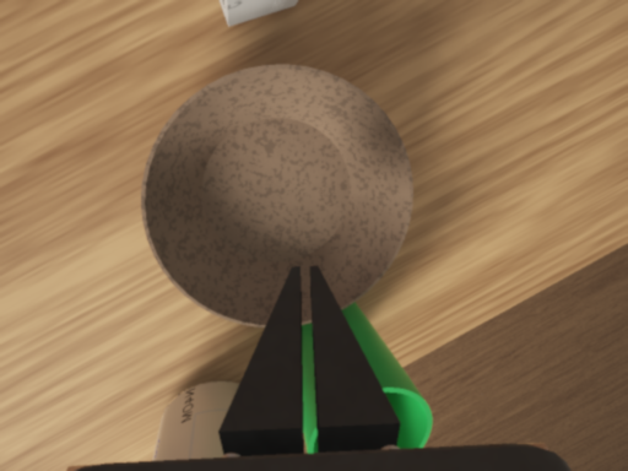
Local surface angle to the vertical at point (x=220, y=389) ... 0 degrees
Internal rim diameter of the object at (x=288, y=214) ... 0.125 metres
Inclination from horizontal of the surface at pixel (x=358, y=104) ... 62 degrees
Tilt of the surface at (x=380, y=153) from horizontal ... 59 degrees
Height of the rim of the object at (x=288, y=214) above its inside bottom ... 0.035 metres
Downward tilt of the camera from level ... 65 degrees
